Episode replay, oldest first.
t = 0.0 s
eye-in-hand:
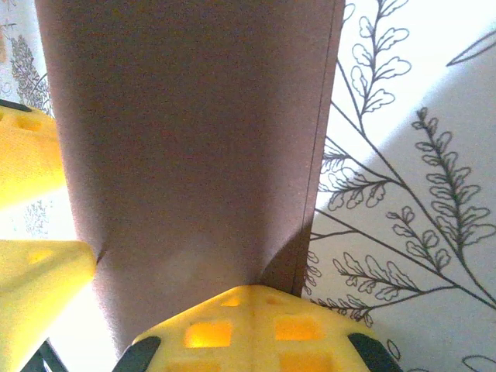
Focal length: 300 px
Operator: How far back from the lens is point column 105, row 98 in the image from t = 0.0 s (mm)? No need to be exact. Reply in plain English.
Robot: 96mm.
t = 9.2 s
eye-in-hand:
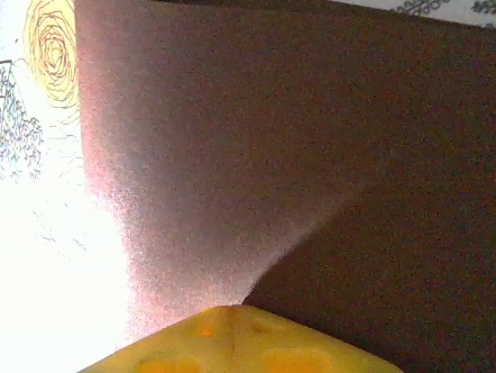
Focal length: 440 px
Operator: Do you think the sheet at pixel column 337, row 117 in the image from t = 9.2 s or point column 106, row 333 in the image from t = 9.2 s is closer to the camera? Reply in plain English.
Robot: It looks like the sheet at pixel column 337, row 117 in the image from t = 9.2 s is nearer.
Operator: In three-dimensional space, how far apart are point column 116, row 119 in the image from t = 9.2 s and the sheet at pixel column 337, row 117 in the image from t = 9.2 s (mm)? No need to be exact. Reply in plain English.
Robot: Straight line: 55mm.
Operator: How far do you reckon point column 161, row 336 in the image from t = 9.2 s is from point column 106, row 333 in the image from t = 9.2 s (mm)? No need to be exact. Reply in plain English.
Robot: Roughly 67mm.
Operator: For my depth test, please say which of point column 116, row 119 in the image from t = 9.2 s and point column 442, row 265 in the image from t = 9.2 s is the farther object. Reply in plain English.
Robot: It would be point column 116, row 119 in the image from t = 9.2 s.
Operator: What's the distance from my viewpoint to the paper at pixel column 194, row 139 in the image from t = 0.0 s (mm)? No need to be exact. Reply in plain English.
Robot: I'd say 83mm.
